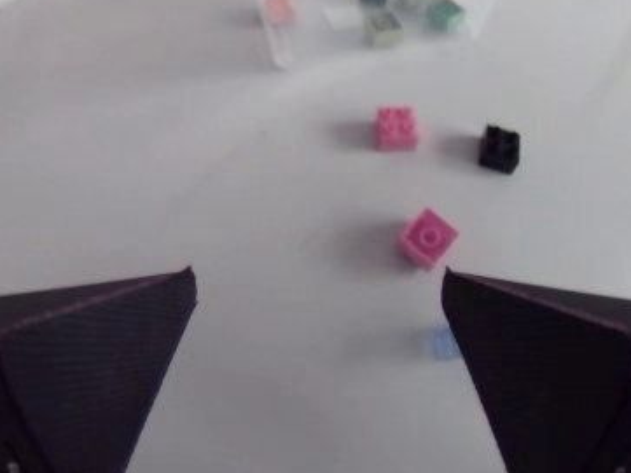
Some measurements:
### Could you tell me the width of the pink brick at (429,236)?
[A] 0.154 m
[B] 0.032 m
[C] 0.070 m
B

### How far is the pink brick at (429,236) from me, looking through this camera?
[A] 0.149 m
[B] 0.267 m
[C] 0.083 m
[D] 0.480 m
B

